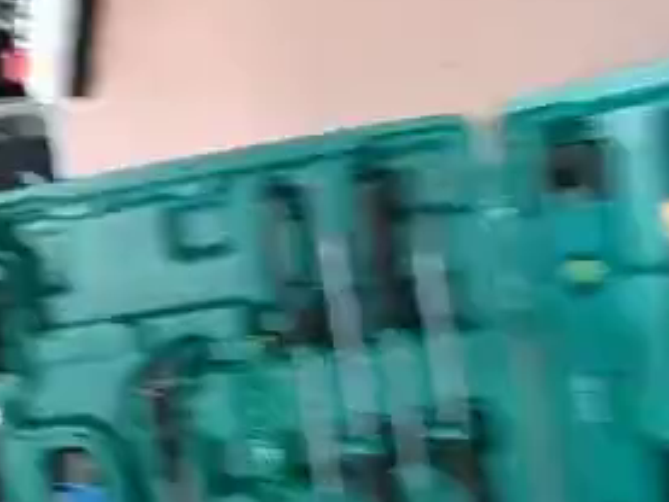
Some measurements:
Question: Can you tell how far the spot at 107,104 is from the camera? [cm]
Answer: Close to 106.7 cm.

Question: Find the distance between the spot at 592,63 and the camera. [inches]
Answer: Somewhere near 16.2 in.

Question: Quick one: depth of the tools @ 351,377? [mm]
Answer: It's roughly 428 mm from the lens.

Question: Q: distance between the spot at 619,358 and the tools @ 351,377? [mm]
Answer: Looks like 118 mm.

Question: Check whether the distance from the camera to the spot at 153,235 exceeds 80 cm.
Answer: No

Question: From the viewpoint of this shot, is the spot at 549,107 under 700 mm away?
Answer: Yes

